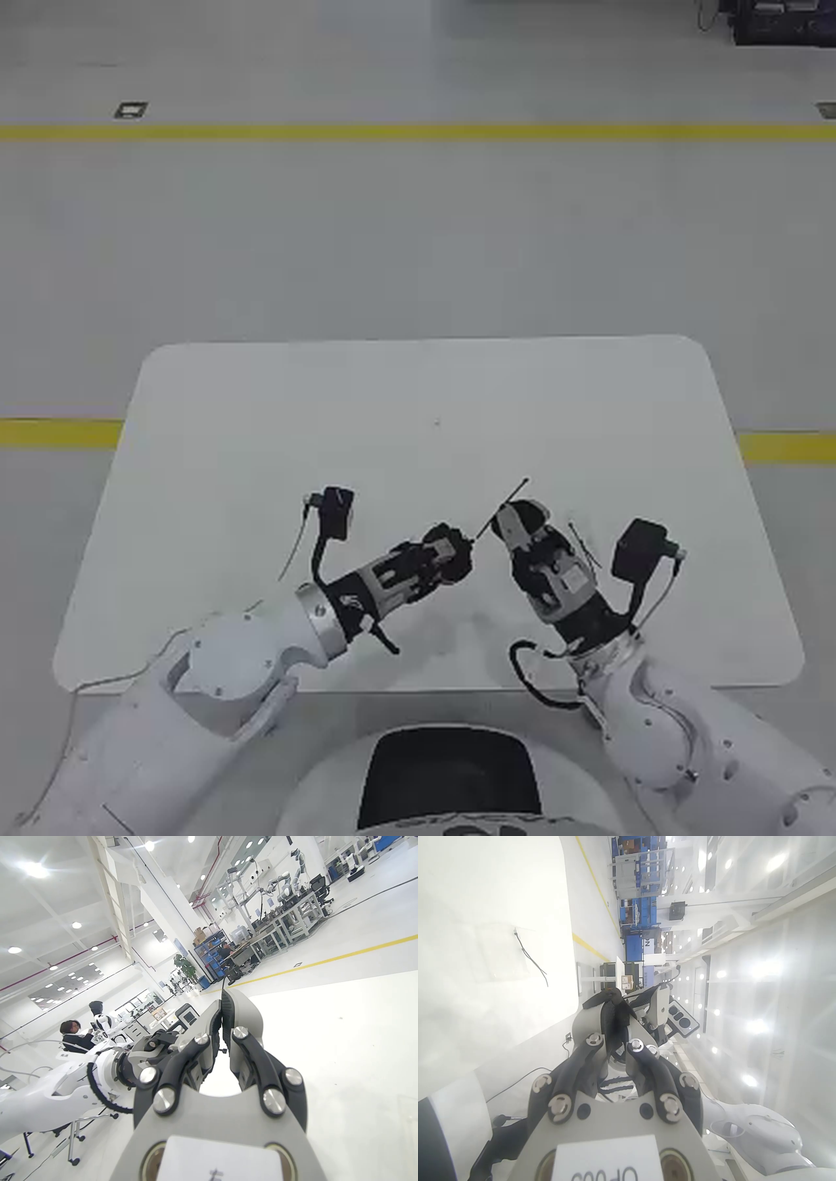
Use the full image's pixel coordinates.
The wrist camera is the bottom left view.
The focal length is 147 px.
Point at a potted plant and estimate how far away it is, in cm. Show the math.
Pixel: (185, 965)
Edge pixels: (175, 956), (196, 978)
Span in pixels = sqrt((196 - 175)**2 + (978 - 956)**2) = 30 px
Physical span ~ 119.3 cm
Depth = focal length * physical span / span in pixels = 147 * 119.3 / 30 = 584.6 cm
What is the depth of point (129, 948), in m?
6.322
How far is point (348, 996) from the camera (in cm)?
42.4
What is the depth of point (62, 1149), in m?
2.038
